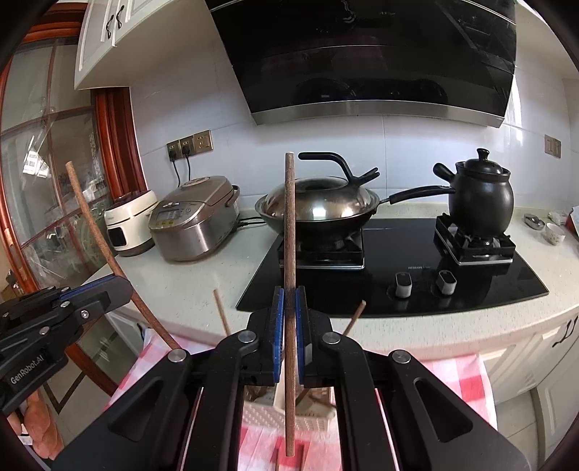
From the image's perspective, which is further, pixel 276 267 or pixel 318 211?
pixel 276 267

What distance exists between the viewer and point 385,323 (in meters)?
0.36

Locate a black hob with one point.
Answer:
[398,275]

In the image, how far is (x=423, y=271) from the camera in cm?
45.9

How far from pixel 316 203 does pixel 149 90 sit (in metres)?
1.04

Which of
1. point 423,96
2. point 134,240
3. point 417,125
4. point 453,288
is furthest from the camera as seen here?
point 134,240

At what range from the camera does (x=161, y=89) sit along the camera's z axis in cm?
74.4

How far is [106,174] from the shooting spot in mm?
833

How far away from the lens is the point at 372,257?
0.55 meters

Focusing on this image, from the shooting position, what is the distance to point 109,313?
647mm

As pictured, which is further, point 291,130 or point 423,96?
point 291,130

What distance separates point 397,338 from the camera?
12.76 inches

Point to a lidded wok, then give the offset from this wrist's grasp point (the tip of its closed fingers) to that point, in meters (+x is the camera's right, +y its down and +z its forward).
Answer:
(318,207), offset (0.057, -0.104, 0.328)

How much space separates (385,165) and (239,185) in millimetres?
592

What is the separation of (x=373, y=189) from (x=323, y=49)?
20.76 inches

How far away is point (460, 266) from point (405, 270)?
160mm

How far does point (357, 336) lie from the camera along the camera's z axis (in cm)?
34.8

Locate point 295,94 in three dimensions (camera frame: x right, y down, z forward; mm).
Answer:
(13, -437, 569)

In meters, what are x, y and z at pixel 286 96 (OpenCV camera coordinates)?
(-0.014, -0.434, 0.579)
